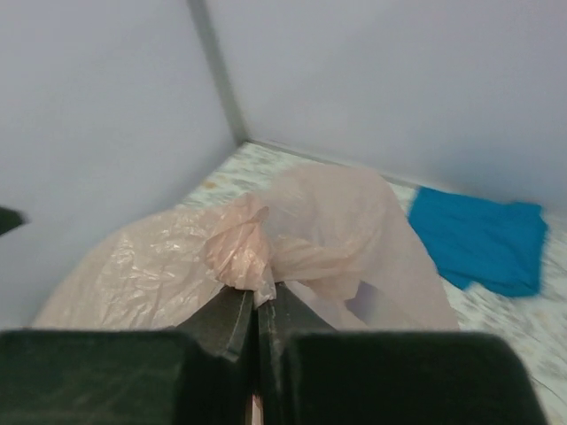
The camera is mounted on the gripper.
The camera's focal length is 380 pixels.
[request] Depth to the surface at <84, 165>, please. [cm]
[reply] The camera is 77.4 centimetres from the surface at <84, 165>.
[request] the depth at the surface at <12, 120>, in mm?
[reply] Approximately 643 millimetres.
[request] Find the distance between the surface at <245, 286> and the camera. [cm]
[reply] 10.4 centimetres from the camera.
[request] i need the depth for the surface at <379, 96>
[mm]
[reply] 763 millimetres.
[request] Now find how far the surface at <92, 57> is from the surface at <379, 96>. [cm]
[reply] About 56.4 centimetres, straight-line.
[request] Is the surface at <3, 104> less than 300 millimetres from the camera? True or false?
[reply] false
